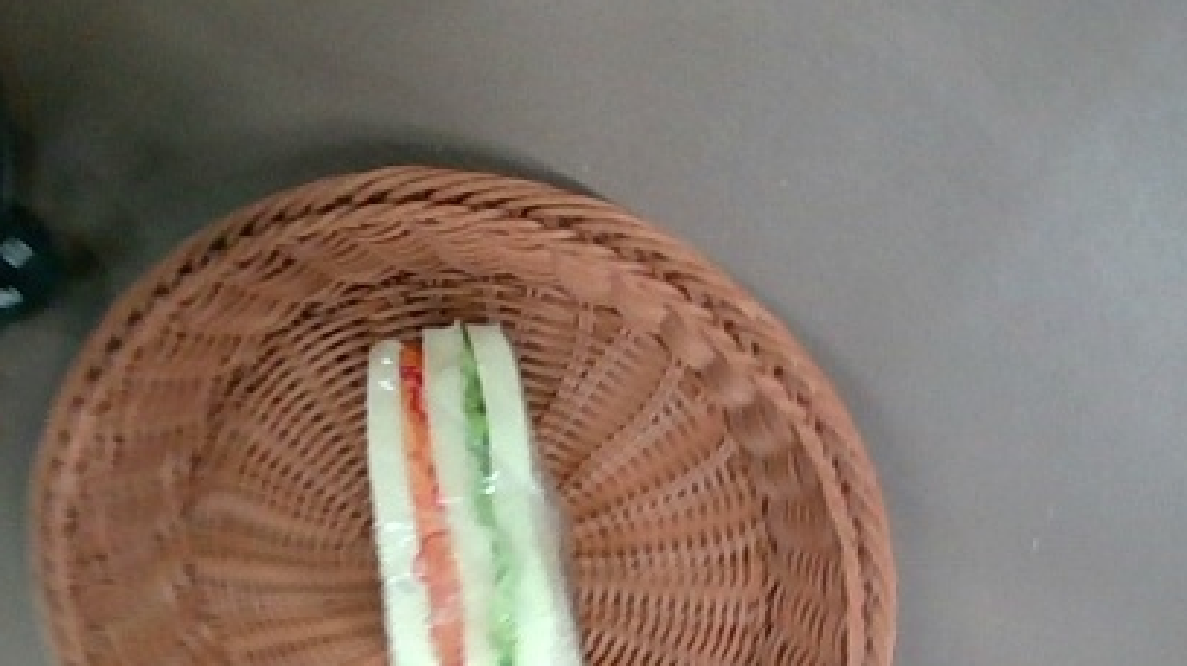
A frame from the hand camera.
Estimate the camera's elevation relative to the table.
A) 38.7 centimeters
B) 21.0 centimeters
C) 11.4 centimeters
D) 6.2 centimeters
A) 38.7 centimeters
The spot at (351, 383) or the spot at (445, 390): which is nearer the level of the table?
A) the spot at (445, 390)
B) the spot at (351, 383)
B) the spot at (351, 383)
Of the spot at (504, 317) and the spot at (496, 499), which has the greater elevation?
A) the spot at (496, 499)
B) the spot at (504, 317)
A) the spot at (496, 499)
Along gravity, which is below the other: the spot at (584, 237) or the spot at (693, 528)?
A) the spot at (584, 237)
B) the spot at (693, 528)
B) the spot at (693, 528)
